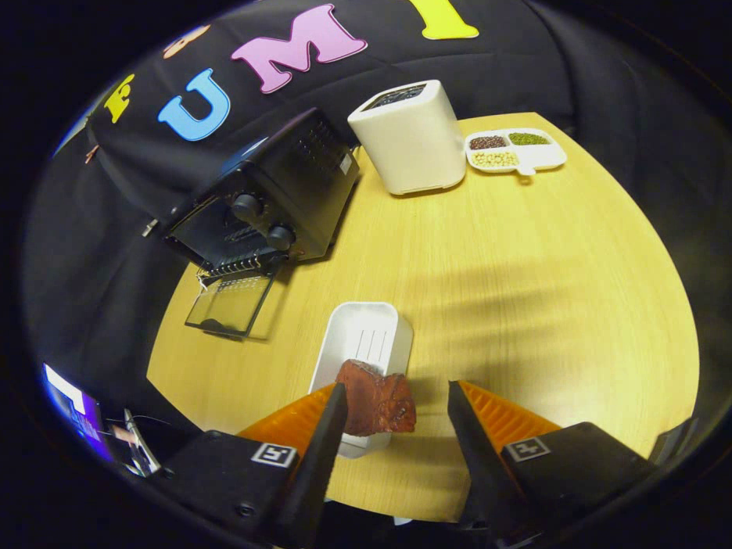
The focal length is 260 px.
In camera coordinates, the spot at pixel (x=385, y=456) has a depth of 174 millimeters.
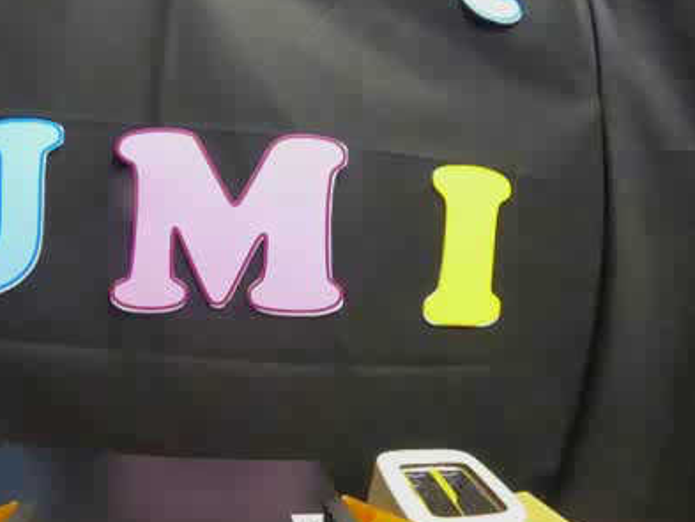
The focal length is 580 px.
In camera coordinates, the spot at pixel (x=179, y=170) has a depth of 824 millimeters.
